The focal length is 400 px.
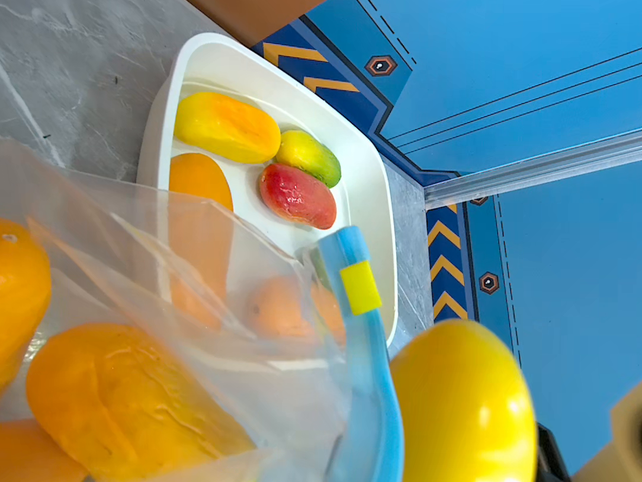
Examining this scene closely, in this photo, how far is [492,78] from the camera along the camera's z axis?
59.0 cm

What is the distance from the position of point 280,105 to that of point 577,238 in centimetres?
66.8

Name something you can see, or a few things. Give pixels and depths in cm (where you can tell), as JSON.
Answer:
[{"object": "tray", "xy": [172, 89], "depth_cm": 31.5}, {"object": "yellow mango", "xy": [464, 435]}]

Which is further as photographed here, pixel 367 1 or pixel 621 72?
pixel 621 72

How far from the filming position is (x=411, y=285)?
0.787 m

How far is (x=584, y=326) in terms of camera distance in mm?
739

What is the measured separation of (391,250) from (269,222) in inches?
7.35

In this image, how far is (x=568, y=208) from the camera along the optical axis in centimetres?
79.6

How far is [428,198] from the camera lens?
0.976m

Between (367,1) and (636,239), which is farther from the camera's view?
(636,239)

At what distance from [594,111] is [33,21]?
0.782m

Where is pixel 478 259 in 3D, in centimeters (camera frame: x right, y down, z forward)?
(36.7, 4.0, 89.7)

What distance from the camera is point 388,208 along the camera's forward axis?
0.580 meters

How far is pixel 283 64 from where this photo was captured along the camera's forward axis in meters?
0.572

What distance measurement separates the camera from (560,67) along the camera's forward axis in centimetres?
55.8

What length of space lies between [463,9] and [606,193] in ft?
1.720

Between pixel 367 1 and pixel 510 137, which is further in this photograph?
pixel 510 137

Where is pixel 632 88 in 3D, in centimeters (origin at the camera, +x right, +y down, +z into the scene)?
(50.8, -23.3, 59.5)
